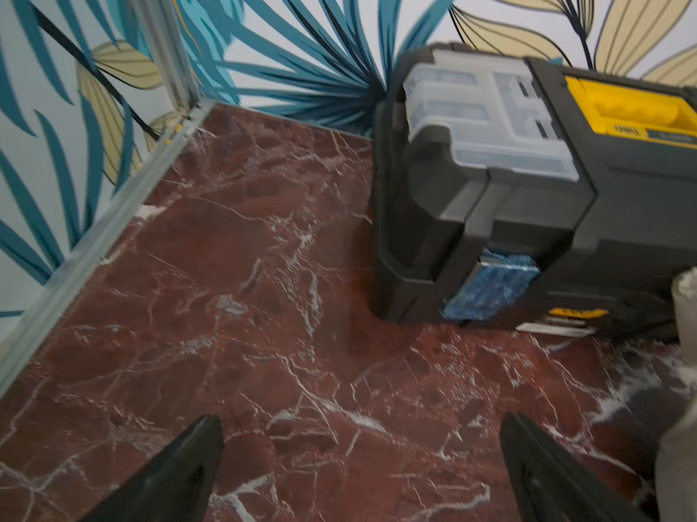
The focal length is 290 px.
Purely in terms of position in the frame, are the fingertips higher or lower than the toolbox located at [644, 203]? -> Lower.
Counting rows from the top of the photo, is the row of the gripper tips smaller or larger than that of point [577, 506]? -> Smaller.
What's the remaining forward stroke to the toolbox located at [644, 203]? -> 116 mm.
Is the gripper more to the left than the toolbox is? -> Yes.
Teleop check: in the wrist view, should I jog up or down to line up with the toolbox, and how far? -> Up: 35 mm.
